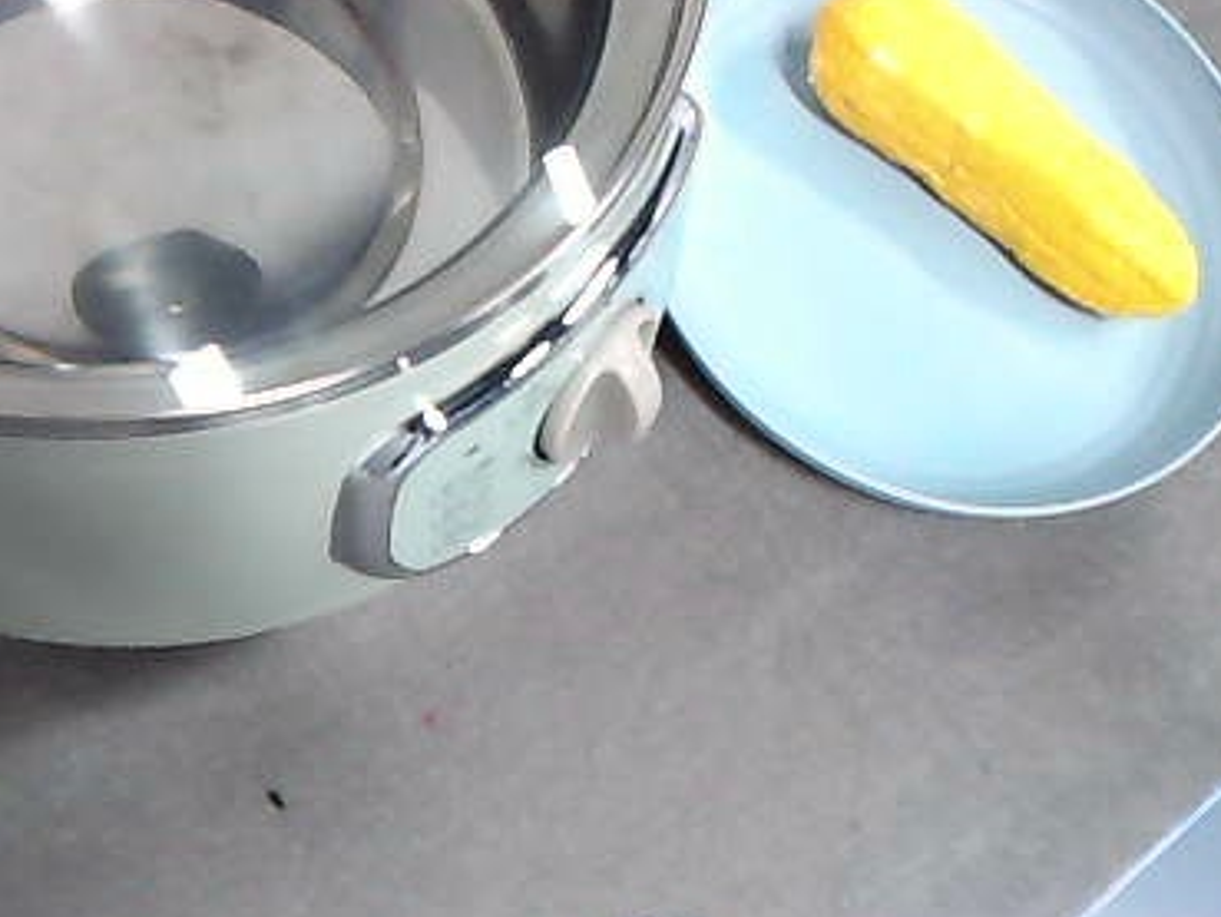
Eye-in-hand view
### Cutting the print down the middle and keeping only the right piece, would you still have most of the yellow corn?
yes

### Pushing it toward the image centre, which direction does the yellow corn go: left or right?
left

